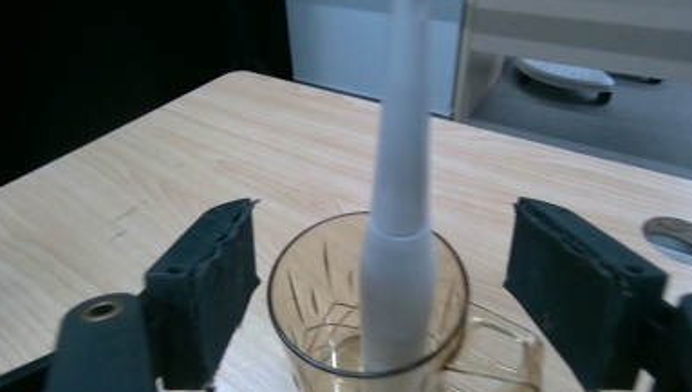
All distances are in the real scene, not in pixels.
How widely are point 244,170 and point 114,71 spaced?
97.2 centimetres

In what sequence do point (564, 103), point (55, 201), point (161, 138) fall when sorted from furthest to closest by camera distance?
point (564, 103) → point (161, 138) → point (55, 201)

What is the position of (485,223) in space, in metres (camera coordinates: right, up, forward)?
(0.110, -0.022, 0.309)

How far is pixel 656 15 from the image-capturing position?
958 mm

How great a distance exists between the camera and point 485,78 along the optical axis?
1.51 m

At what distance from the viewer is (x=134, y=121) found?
0.47m

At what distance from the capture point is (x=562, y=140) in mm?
1331

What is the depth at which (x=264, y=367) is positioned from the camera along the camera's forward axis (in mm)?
231

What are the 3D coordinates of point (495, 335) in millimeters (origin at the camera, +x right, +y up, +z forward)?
(92, -85, 238)

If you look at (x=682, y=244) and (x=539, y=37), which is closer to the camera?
(x=682, y=244)

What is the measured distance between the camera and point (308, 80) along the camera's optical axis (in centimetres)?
163.0

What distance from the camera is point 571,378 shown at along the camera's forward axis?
0.703 feet

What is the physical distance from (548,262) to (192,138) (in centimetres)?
41.9

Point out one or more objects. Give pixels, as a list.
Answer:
- white toothbrush (400, 206)
- amber glass cup (327, 342)

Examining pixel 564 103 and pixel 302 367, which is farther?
pixel 564 103

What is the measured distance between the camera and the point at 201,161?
1.313 feet

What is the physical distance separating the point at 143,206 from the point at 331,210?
170 millimetres

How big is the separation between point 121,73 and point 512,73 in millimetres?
1531
